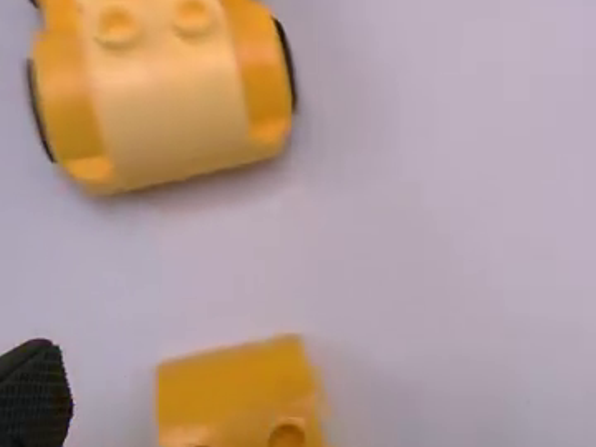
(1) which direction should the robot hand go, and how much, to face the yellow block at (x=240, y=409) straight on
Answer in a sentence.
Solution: The move is 2.6 centimetres left and 3.0 centimetres down.
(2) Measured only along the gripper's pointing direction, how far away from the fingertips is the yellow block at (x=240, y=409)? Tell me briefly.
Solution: 2.0 centimetres in the pointing direction.
